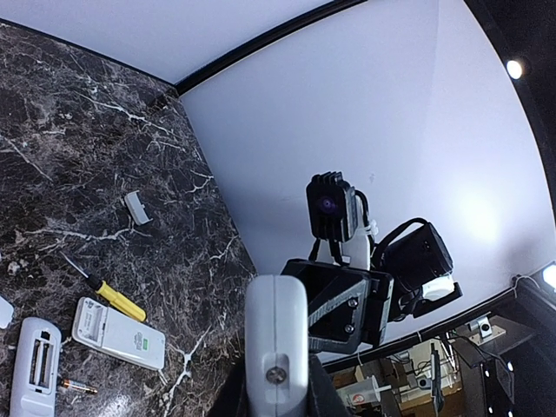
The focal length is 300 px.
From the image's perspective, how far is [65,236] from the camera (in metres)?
0.307

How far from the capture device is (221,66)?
829 millimetres

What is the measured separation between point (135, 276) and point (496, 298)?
3.176 ft

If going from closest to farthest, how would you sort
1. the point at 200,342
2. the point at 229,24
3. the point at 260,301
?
the point at 260,301, the point at 200,342, the point at 229,24

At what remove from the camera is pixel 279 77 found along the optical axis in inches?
32.01

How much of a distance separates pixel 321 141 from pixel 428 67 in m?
0.391

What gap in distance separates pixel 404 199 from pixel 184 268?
59.5 centimetres

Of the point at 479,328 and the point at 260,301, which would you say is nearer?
the point at 260,301

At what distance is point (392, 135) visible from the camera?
754 millimetres

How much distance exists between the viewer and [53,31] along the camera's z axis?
14.95 inches

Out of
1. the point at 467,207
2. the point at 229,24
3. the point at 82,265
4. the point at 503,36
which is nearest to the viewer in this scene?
the point at 82,265

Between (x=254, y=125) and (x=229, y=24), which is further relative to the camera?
(x=254, y=125)

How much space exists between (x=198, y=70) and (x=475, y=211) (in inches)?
36.43

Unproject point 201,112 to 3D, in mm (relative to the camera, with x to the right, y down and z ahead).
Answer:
(-218, -304, 886)

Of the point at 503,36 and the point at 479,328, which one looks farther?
the point at 503,36

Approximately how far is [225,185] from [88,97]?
1.680ft

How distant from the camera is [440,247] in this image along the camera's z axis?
0.845 ft

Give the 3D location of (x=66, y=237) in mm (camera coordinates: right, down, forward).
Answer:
(-251, 35, 307)

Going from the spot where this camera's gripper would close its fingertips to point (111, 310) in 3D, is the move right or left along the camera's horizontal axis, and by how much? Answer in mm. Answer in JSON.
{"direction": "left", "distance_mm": 195}

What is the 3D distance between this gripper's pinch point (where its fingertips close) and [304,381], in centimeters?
2.7

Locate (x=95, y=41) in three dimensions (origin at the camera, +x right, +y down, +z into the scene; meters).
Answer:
(-0.364, -0.349, 0.476)

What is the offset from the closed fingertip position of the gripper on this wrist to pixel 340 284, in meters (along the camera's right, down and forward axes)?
(0.048, 0.000, 0.114)

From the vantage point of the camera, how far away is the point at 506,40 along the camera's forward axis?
1.690m

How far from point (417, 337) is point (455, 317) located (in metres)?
0.136

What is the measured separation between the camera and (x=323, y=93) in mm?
788

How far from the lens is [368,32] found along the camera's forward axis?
730mm

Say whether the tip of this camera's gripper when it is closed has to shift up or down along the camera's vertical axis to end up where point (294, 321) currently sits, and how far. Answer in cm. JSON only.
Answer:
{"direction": "up", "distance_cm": 2.5}
